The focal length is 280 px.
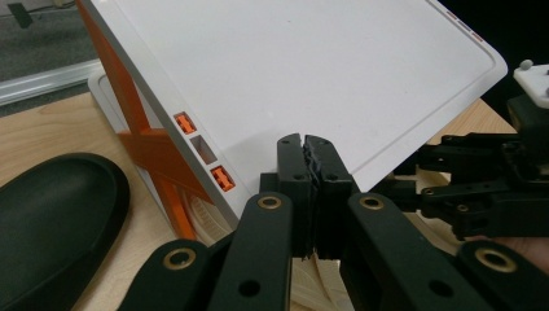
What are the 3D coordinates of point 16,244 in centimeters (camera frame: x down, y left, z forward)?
(6.1, 17.7, 19.2)

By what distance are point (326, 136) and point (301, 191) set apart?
0.055m

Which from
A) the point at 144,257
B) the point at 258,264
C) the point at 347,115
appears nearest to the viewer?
the point at 258,264

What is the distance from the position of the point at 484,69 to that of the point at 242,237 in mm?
223

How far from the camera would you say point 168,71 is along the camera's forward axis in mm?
117

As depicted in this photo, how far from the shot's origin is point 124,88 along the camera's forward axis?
0.152 meters

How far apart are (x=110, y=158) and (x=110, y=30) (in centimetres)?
17.9

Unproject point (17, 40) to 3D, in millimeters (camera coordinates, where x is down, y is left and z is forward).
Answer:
(-423, 946, 1029)

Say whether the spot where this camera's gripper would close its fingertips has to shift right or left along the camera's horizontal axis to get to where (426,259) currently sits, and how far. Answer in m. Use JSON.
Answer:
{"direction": "right", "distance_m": 0.019}

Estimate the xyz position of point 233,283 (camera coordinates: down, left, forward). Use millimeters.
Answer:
(23, 7, 50)

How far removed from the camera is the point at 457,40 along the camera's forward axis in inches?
8.23

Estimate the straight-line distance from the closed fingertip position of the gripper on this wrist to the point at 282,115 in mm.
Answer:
24

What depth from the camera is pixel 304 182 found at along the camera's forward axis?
0.248ft

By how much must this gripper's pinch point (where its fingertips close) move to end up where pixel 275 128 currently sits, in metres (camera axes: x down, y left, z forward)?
(-0.013, 0.010, 0.008)

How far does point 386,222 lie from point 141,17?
0.437 ft

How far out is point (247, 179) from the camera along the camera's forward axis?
10.4 cm

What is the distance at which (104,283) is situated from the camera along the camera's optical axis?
8.50 inches

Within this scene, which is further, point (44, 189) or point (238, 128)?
point (44, 189)

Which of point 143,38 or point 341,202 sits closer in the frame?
point 341,202

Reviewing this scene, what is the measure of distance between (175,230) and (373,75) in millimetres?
185

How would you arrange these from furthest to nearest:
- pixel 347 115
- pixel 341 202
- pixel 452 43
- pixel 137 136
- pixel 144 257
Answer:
pixel 144 257 > pixel 452 43 > pixel 137 136 > pixel 347 115 > pixel 341 202

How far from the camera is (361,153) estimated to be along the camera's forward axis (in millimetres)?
127

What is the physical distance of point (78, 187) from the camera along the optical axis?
8.64 inches

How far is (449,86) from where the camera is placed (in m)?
0.175

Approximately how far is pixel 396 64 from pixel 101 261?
247 mm

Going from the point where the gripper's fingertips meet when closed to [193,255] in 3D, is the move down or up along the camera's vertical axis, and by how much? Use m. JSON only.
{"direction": "down", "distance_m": 0.019}

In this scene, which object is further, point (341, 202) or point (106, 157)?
point (106, 157)
